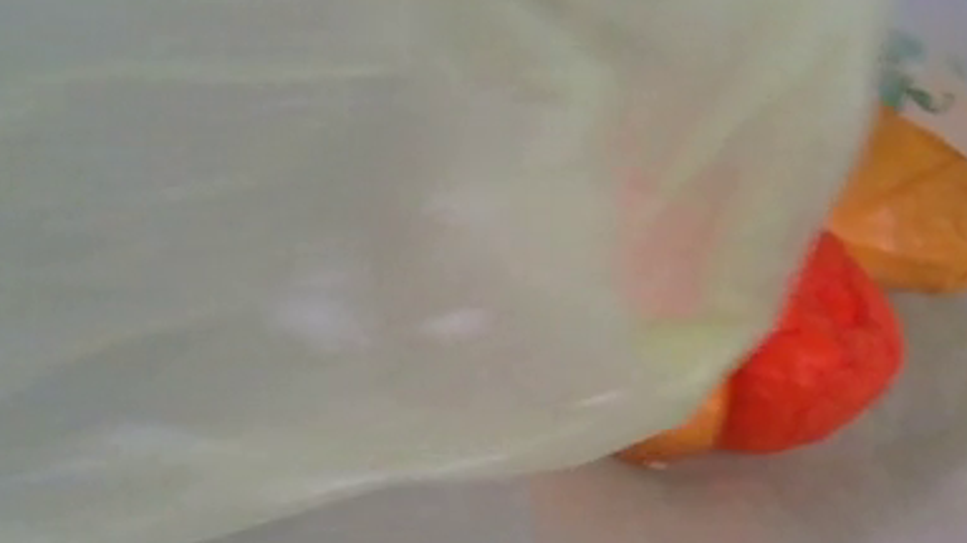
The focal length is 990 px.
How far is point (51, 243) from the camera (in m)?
0.21
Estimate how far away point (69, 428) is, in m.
0.20
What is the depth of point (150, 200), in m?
0.22
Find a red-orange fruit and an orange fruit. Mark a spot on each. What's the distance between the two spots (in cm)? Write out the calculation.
Red-orange fruit: pixel (821, 357), depth ≈ 24.9 cm
Orange fruit: pixel (935, 213), depth ≈ 29.4 cm
Gap in the image plane ≈ 6.1 cm
Depth gap = 29.4 - 24.9 = 4.5 cm
Total distance = sqrt(gap in the image plane^2 + depth gap^2) = sqrt(6.1^2 + 4.5^2) = 7.6 cm
